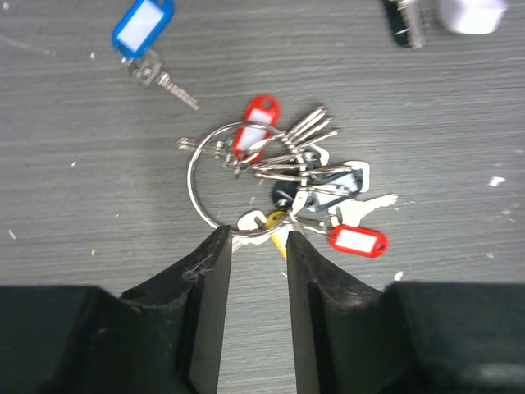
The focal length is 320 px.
Prompt: In standard image pixel coordinates, would the check x(the red tag at x=359, y=241) < x(the blue-tagged key at x=148, y=16) pass?
Response: no

Prompt: If the red tag at x=359, y=241 were moved slightly leftward in the frame, would it get farther from the silver key at x=148, y=71 in the image?
Response: no

Prompt: In an image editor, if I drag the blue-tagged key at x=148, y=16 horizontally until it overlaps the gripper, which direction, left or right, do I drag?
Response: right

Prompt: A caption banner slides in from one edge of the photo. From which edge, bottom or top, must it come to cover the silver key at x=148, y=71 before the red tag at x=359, y=241?
Response: top

